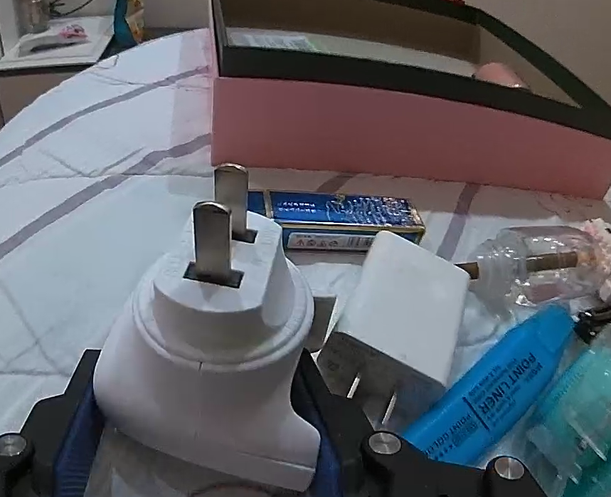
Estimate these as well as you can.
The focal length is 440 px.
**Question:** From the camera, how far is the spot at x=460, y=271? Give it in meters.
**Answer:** 0.147 m

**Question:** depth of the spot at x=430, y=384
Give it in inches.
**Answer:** 4.6 in

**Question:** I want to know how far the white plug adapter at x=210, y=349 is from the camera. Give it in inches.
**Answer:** 3.3 in

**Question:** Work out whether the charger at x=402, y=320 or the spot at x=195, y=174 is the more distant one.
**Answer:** The spot at x=195, y=174

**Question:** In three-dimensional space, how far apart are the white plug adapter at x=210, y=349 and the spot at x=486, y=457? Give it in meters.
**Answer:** 0.096 m

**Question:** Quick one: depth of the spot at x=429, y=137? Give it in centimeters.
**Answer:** 20.6 cm

